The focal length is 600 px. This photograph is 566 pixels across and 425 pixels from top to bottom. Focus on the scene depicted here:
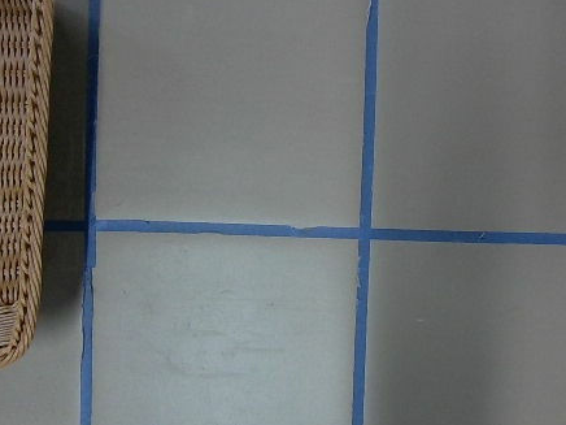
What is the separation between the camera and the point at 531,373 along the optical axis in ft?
1.649

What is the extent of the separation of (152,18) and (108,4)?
0.040 meters

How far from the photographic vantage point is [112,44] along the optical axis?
53.9 centimetres

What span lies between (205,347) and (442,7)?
35.7 centimetres

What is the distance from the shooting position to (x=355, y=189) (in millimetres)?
518

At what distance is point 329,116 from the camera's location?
52.1 cm

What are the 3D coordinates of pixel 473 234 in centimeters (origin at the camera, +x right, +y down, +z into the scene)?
(16.4, 1.9, 50.8)

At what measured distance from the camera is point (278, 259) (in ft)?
1.722

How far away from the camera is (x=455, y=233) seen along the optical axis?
51.0 cm

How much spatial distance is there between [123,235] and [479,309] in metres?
0.316

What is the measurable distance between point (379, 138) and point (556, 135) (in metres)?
0.151

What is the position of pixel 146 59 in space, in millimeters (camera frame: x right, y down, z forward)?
(-117, -132, 537)

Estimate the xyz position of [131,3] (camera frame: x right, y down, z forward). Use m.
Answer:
(-0.129, -0.179, 0.538)

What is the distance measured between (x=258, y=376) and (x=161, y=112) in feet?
0.802

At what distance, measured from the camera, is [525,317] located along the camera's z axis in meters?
0.503

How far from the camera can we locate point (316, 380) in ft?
1.710

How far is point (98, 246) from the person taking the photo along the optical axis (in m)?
0.540

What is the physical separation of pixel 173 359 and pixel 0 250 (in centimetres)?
17.7
